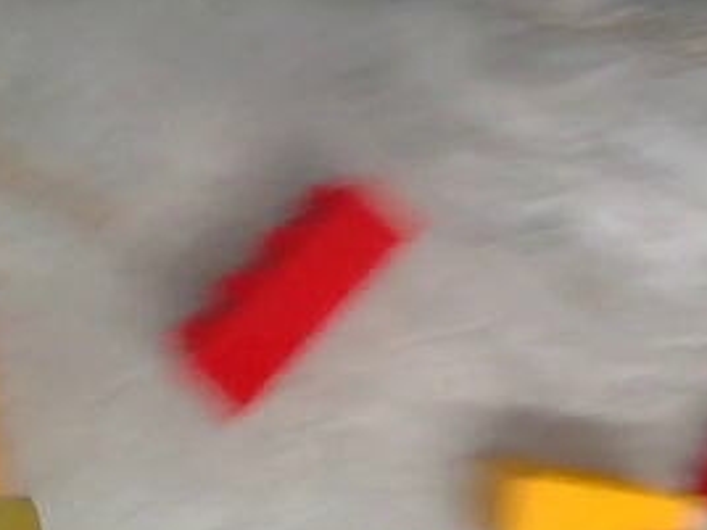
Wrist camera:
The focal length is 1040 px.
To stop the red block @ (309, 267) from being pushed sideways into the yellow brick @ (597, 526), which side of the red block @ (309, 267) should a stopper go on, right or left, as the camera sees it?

right

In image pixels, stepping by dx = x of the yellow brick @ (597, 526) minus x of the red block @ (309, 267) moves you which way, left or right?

right

